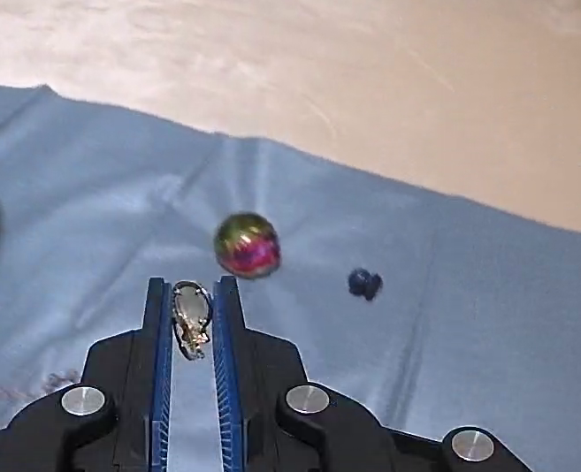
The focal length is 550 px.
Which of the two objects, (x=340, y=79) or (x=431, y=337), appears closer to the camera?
(x=431, y=337)

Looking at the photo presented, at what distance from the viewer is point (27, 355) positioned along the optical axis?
11.60 inches

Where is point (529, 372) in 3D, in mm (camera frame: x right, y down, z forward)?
(147, 85, 301)

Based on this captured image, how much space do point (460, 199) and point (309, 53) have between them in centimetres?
25.1

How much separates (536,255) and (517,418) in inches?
5.07

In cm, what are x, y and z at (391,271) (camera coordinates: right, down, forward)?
(6.7, 2.4, 35.6)

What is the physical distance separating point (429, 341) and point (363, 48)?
0.362 meters

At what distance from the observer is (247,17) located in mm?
613

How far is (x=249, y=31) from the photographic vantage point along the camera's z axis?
589mm

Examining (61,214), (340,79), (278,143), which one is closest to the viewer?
(61,214)

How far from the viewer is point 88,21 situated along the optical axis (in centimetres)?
61.4

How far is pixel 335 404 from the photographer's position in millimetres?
84

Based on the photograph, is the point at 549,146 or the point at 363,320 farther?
the point at 549,146

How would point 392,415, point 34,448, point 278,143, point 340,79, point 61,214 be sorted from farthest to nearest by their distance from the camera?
point 340,79
point 278,143
point 61,214
point 392,415
point 34,448

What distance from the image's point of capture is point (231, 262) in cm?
35.0

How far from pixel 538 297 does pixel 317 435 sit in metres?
0.307

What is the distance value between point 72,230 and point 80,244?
0.61 inches

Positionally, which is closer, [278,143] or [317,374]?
[317,374]

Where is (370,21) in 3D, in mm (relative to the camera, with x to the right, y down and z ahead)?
(105, -253, 616)

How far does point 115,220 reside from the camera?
375 mm

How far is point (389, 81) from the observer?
1.698 feet

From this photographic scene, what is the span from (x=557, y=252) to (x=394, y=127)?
0.181 metres

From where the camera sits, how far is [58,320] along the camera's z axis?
315mm
